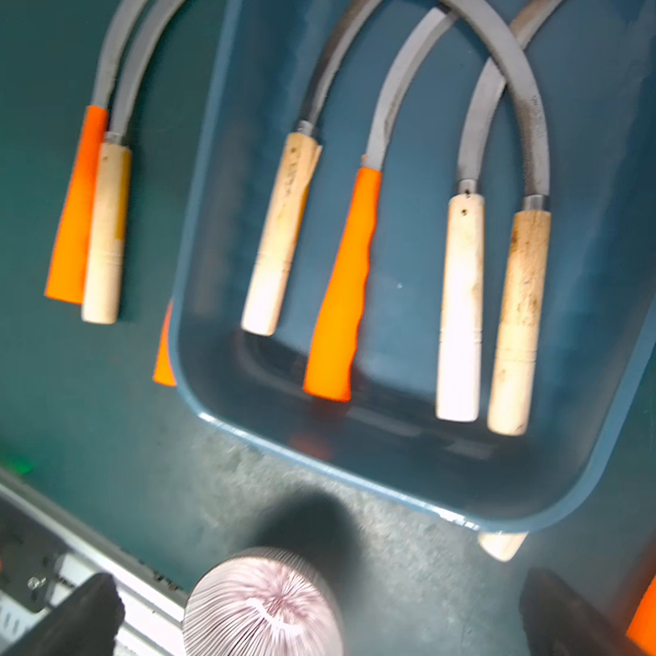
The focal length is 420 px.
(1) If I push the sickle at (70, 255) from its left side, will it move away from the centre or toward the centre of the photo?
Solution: toward the centre
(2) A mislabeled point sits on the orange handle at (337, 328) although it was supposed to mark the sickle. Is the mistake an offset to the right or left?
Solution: right
